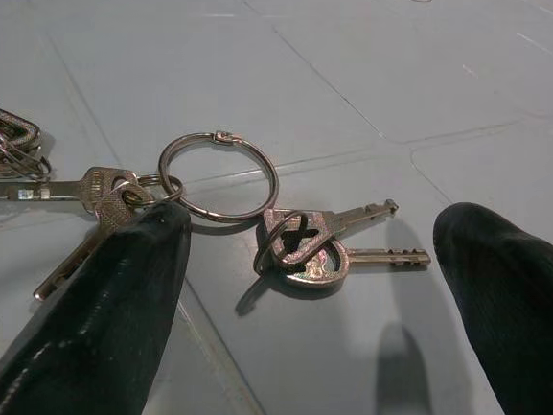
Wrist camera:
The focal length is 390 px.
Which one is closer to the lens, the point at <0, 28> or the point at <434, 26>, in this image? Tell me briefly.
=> Going with the point at <0, 28>.
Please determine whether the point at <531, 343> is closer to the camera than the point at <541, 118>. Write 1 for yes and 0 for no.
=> 1
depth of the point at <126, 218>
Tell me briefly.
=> The camera is 10.5 centimeters from the point at <126, 218>.
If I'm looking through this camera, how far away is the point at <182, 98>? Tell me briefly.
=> That's 14.8 centimeters.
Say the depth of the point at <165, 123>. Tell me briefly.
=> Maybe 13.7 centimeters.
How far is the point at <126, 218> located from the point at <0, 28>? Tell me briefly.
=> Straight line: 10.8 centimeters.
